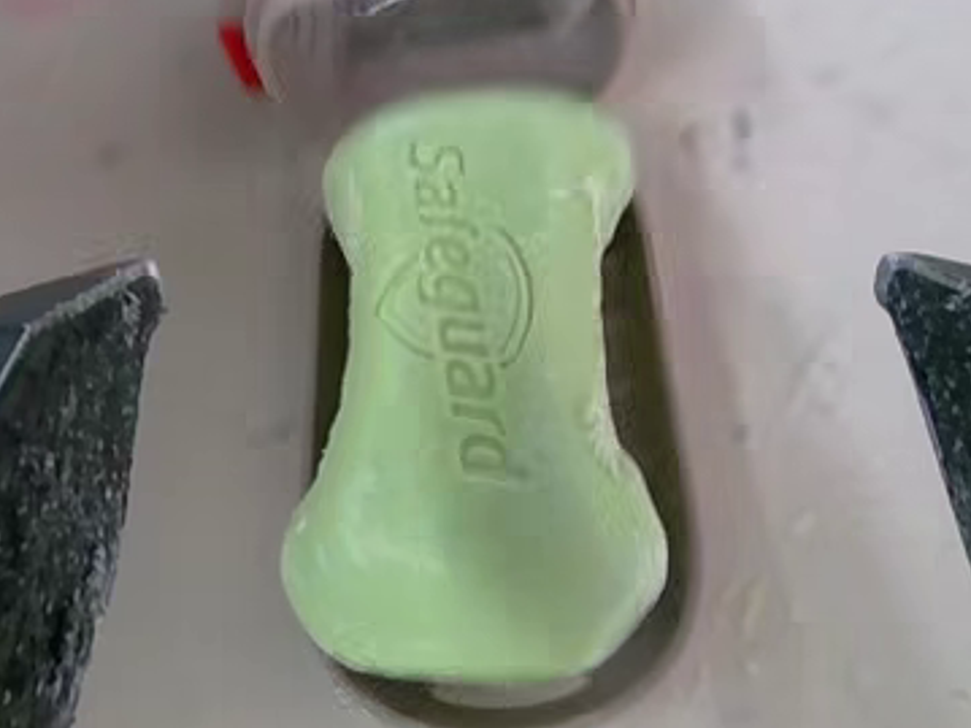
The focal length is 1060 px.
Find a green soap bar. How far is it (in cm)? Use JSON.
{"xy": [477, 537], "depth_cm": 12.8}
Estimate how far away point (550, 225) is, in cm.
15.1
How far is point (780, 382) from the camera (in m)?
0.163
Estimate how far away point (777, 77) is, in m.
0.197
